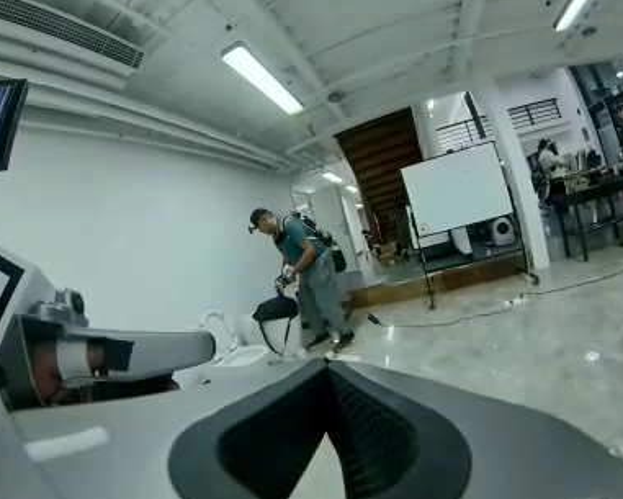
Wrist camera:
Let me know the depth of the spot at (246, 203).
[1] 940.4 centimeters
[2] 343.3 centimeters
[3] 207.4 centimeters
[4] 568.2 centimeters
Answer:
2
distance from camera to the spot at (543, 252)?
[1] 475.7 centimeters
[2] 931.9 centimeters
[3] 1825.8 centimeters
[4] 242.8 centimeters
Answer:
4
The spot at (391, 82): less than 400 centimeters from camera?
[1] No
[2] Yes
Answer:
2
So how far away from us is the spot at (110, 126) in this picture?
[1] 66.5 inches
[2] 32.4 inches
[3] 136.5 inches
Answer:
1
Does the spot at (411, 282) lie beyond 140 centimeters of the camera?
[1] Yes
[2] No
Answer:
1
